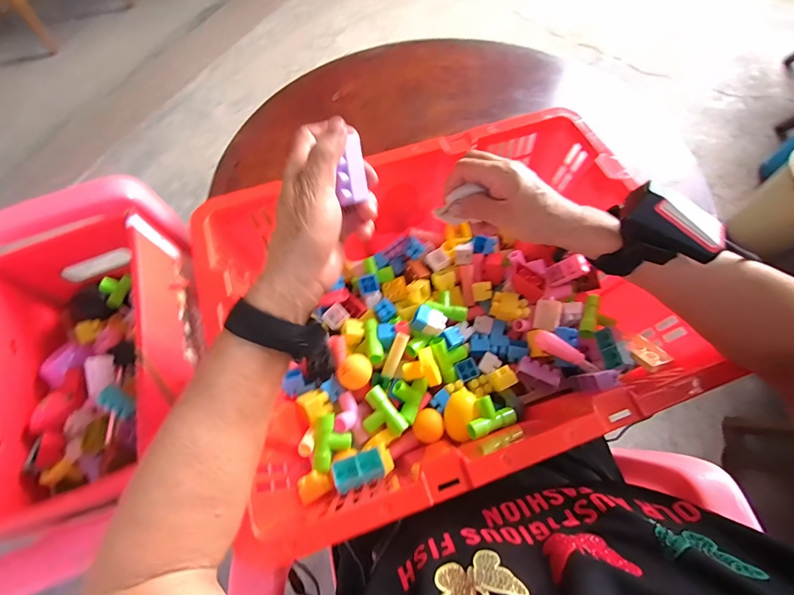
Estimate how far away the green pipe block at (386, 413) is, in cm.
41.6
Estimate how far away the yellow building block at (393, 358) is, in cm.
45.1
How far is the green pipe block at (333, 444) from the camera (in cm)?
39.7
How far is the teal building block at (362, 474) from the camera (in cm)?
35.2
